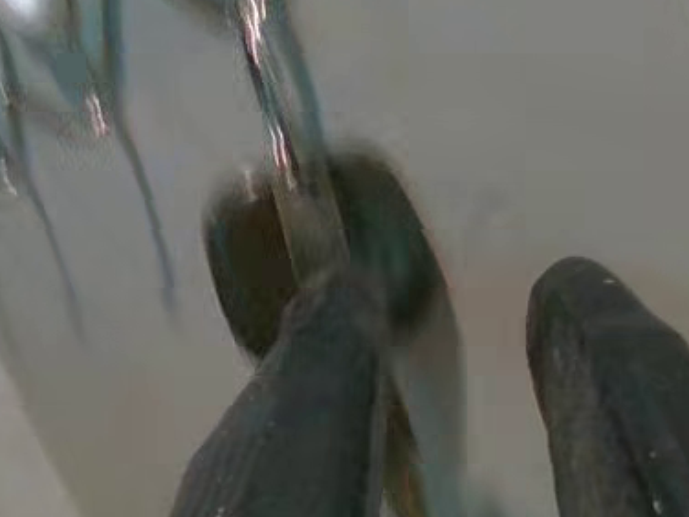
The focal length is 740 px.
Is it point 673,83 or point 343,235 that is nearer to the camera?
point 673,83

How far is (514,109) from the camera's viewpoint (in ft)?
0.32

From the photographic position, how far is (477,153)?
105mm

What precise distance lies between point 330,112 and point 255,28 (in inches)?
0.76

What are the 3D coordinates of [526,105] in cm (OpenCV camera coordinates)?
(2.4, -2.0, 9.7)

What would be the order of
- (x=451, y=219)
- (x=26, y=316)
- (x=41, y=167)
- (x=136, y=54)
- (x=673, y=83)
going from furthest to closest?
(x=26, y=316) → (x=41, y=167) → (x=136, y=54) → (x=451, y=219) → (x=673, y=83)

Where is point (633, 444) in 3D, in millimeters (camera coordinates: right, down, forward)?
(26, 17, 64)

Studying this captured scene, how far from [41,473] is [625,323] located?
1.077 ft

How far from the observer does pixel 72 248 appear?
0.708ft

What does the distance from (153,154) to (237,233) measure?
0.05 meters

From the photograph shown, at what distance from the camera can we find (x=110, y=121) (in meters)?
0.17

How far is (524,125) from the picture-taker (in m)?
0.10

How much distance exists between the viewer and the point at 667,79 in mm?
84

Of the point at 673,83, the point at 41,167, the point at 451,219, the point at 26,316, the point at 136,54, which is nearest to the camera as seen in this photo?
the point at 673,83

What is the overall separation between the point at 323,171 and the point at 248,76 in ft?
0.07

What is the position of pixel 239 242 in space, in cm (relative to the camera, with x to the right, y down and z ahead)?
(-1.8, -0.3, 12.8)

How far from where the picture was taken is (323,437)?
0.213 ft

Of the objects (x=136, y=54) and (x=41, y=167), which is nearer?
(x=136, y=54)

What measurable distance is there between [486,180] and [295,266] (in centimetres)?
3.8

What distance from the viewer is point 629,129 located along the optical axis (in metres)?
0.09

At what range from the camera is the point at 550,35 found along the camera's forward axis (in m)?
0.09

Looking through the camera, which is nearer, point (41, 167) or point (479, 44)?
point (479, 44)
